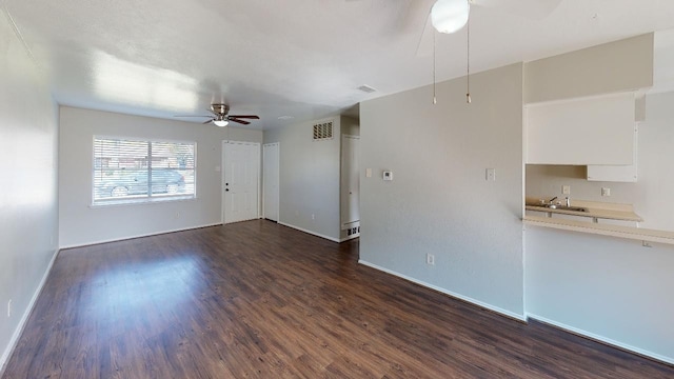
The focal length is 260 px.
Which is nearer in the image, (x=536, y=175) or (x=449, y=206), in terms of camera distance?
(x=449, y=206)

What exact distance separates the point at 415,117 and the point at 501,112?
0.96 metres

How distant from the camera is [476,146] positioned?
2.78 meters

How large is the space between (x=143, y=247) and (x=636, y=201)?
7311mm

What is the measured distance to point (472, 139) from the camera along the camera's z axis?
2.81 meters

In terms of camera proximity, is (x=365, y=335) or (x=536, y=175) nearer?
(x=365, y=335)

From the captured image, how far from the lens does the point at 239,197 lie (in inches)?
268

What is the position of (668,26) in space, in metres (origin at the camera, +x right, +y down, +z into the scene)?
(2.37, -1.17, 1.86)

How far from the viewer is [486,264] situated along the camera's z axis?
9.04 feet

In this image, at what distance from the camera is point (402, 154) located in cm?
345

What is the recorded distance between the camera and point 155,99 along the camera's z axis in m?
3.87

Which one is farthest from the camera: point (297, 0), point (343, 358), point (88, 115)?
point (88, 115)

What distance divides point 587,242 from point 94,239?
7.19 meters

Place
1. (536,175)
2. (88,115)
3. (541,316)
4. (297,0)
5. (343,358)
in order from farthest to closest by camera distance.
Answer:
(88,115), (536,175), (541,316), (343,358), (297,0)

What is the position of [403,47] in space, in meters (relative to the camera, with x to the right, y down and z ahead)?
(0.56, -1.19, 2.19)

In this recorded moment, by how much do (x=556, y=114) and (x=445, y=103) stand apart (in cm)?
102

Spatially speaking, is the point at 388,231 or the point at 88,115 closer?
the point at 388,231

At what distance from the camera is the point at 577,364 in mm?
1971

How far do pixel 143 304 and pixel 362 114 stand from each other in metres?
3.59

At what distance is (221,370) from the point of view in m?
1.89

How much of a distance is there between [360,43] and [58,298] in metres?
4.12

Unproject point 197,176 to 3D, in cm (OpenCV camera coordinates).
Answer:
(-325, -31, 604)

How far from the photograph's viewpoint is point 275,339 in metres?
2.23
